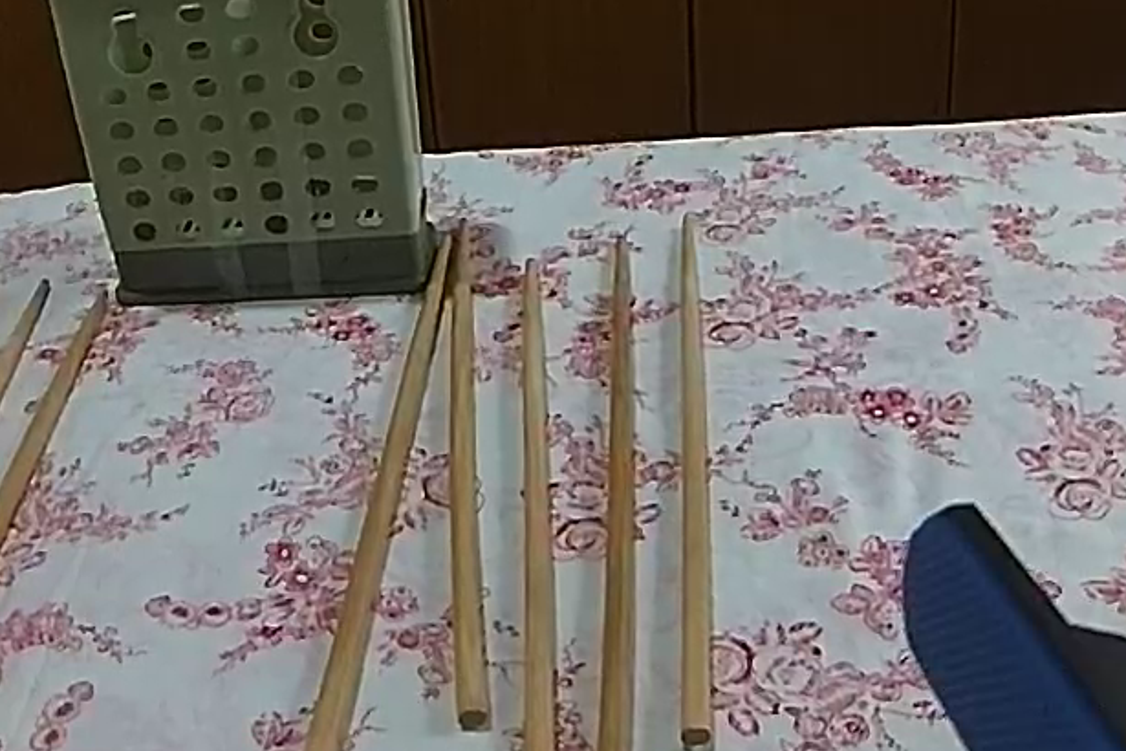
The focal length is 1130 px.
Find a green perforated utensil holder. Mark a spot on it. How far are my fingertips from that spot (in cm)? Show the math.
Where the fingertips would meet: pixel (451, 523), depth ≈ 12.9 cm
Green perforated utensil holder: pixel (248, 116), depth ≈ 40.8 cm
Forward = object depth - fingertip depth = 40.8 - 12.9 = 27.9 cm
Right of the fingertips ≈ -7.2 cm
Down from the fingertips ≈ -7.2 cm
Distance = √(forward² + right² + down²) = √(27.9² + (-7.2)² + (-7.2)²) = 29.7 cm
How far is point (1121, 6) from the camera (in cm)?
152.7
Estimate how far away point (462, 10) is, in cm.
154.9
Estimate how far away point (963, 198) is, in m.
0.468
